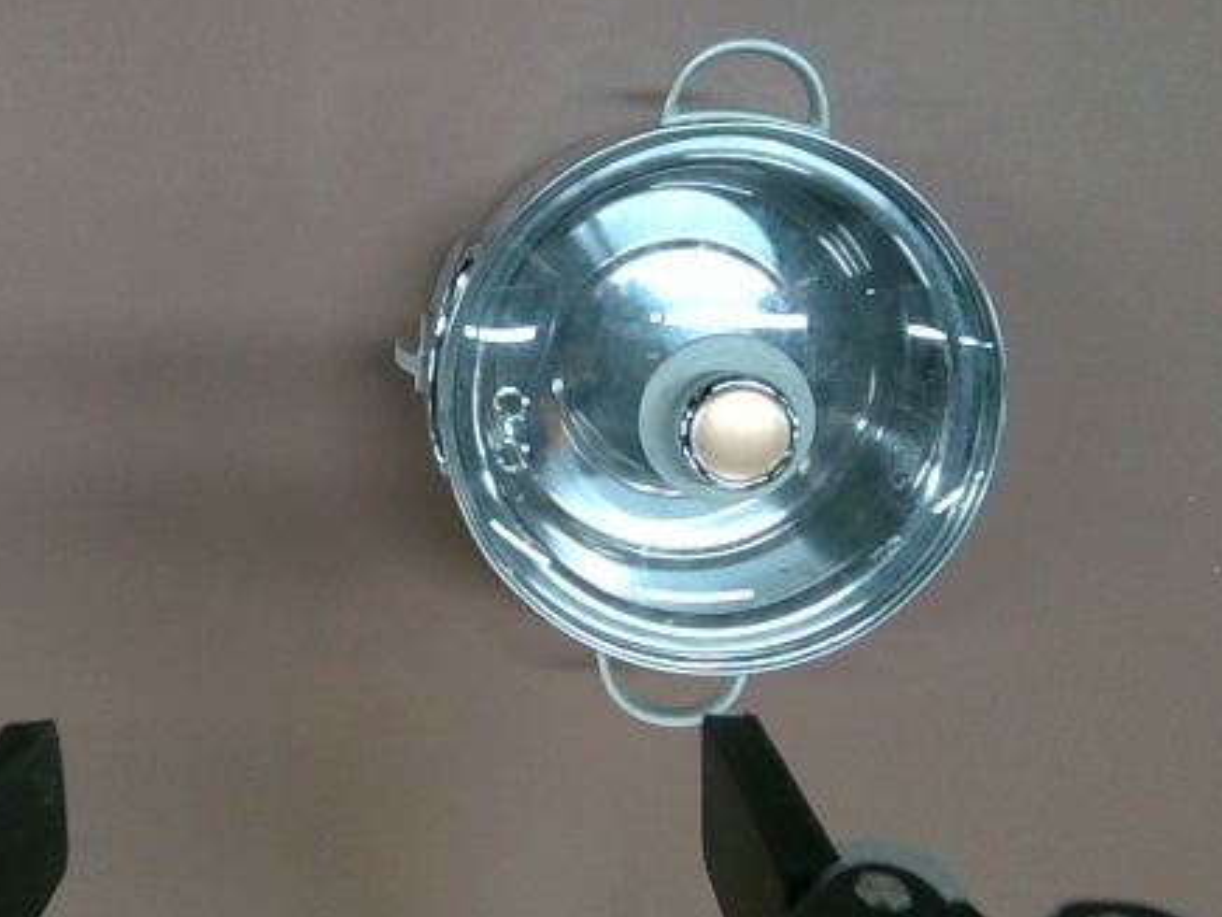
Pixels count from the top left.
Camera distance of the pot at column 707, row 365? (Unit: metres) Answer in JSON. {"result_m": 0.42}
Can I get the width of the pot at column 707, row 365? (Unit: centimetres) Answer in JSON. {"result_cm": 24}
